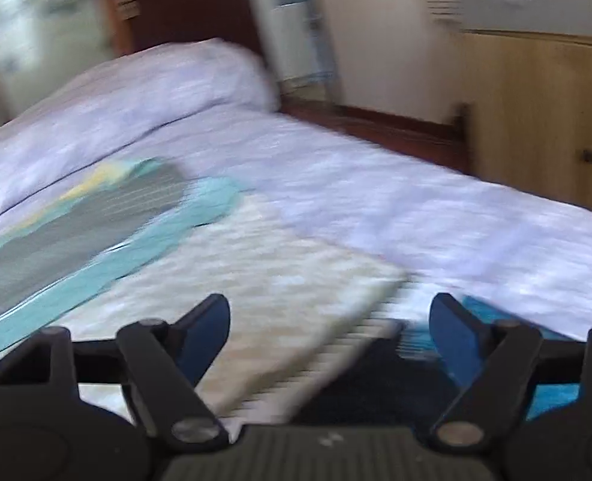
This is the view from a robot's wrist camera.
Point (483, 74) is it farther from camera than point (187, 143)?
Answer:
Yes
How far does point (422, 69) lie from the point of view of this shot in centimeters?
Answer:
146.4
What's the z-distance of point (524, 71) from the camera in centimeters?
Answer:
82.7
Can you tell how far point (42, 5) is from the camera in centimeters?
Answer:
163.0
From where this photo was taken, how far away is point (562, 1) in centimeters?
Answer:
66.0
